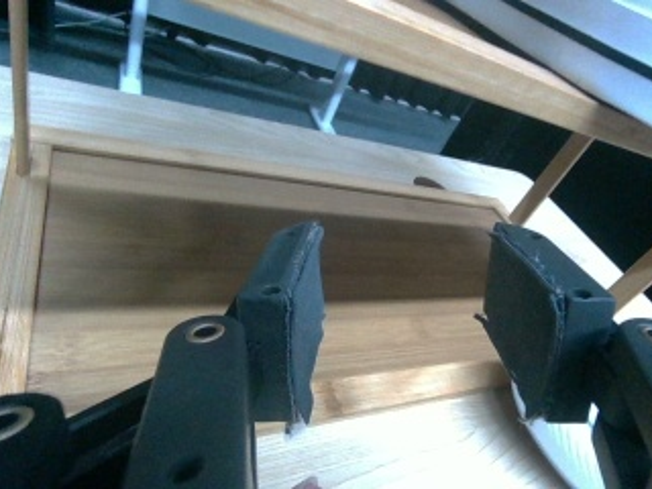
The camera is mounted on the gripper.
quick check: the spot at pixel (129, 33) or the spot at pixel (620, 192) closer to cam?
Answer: spot at pixel (620, 192)
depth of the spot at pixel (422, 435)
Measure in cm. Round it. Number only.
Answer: 25
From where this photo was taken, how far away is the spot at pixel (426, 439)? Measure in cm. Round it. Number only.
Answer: 25
